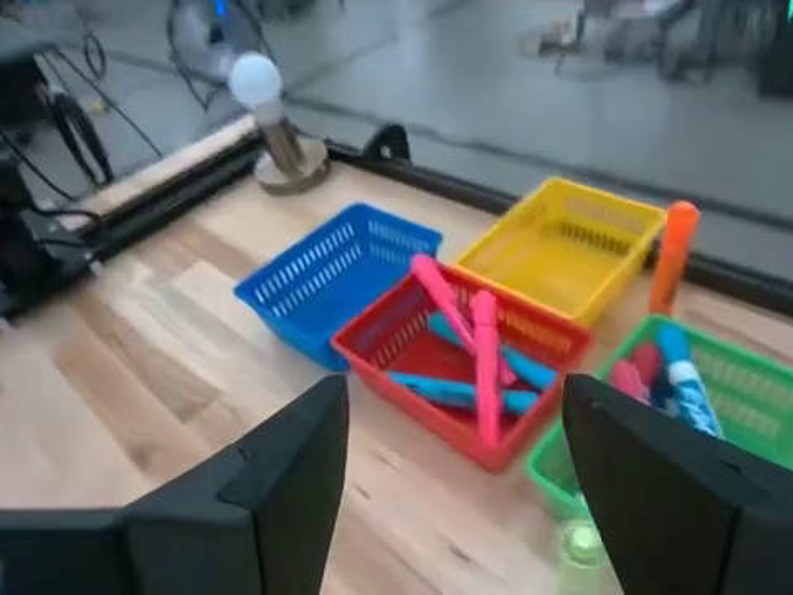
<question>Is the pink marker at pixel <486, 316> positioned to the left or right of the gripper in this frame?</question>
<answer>right</answer>
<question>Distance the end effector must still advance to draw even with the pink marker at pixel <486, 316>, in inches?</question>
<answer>10.3</answer>
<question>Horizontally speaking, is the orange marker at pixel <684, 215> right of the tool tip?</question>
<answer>Yes</answer>
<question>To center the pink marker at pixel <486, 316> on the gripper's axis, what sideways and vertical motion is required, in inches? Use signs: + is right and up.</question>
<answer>[1.9, -3.6]</answer>
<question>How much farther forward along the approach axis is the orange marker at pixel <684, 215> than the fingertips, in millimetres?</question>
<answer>237</answer>
